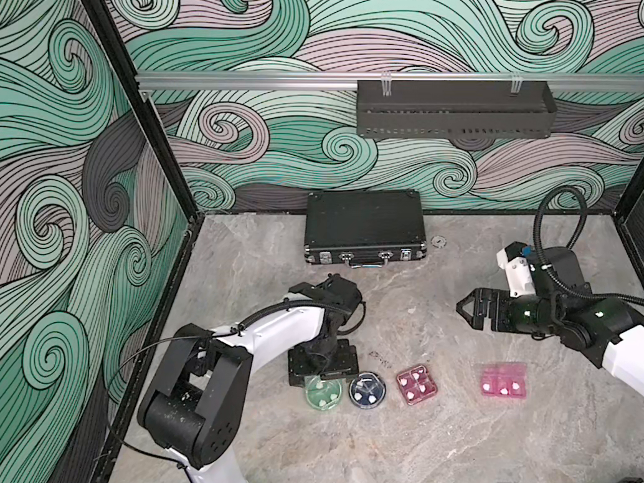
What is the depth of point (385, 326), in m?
1.011
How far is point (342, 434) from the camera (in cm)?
86.1
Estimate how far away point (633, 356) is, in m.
0.518
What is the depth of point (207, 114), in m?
1.057
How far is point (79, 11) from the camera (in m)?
0.832
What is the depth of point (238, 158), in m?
1.162
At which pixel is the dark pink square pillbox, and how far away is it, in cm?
(416, 384), 90.8 cm
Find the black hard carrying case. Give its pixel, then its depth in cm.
(373, 230), 113.1 cm
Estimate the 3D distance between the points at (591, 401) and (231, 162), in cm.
99.9
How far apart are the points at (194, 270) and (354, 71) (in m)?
0.609
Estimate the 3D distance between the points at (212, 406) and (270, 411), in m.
0.449
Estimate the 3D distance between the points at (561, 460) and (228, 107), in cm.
101.0
